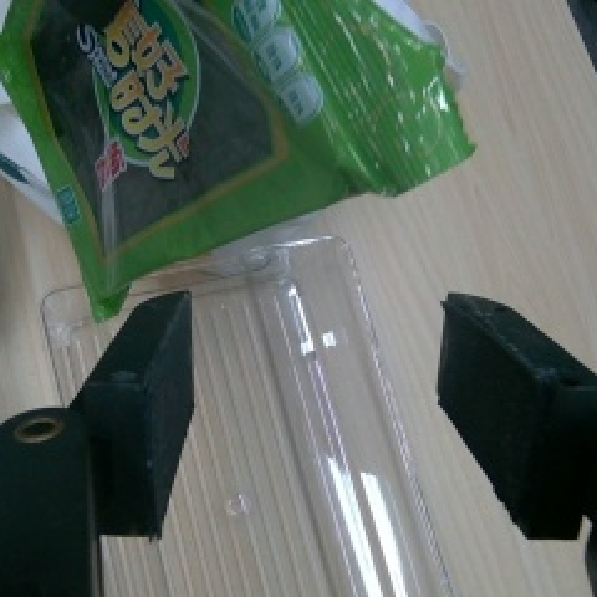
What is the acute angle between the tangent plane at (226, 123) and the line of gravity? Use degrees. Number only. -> 21
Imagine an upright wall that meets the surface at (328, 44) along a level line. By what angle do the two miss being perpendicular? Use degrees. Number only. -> 35
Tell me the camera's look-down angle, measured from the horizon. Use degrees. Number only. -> 68
